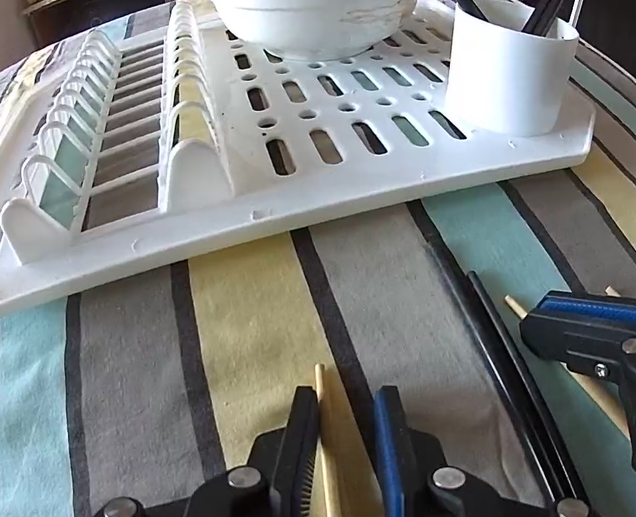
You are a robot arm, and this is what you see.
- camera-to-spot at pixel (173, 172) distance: 0.154 m
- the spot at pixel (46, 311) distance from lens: 0.152 m
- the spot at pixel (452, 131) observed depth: 0.207 m
